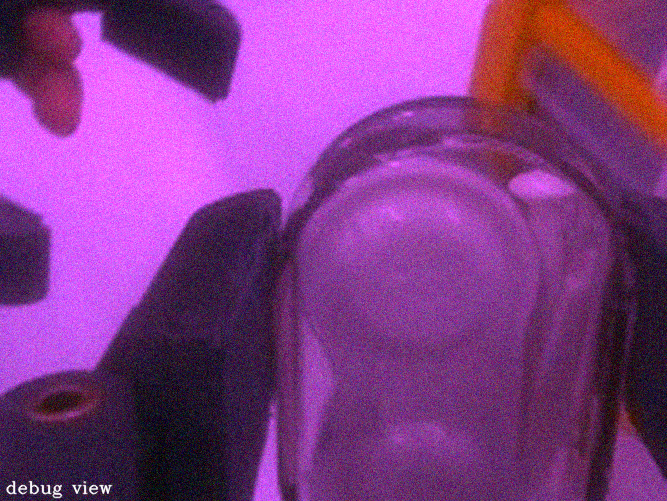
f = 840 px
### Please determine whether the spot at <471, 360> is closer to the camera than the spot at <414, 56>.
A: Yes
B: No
A

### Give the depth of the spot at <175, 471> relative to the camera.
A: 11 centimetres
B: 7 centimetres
B

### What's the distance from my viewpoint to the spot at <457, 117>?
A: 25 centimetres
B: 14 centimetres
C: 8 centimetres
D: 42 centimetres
C

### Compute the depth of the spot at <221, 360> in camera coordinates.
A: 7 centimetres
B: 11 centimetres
A

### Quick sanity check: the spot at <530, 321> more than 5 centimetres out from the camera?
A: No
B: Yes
B

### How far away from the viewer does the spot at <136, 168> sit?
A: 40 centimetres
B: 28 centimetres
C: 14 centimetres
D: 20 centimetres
A

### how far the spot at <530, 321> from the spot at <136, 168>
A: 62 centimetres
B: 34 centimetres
B

